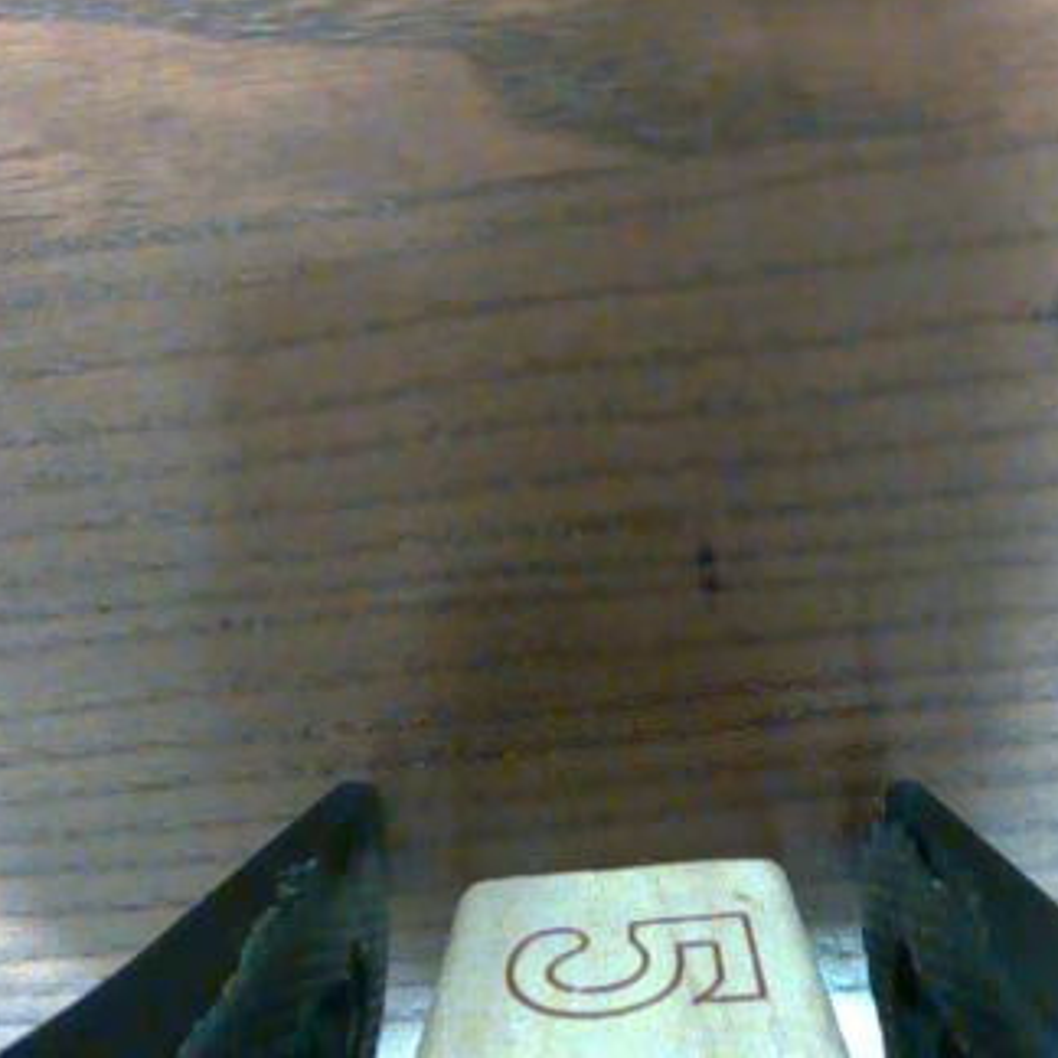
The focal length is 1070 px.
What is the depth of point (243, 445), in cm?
9.3
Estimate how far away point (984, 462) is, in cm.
9.4
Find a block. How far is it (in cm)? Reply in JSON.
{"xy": [648, 961], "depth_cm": 8.0}
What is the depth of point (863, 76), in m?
0.091
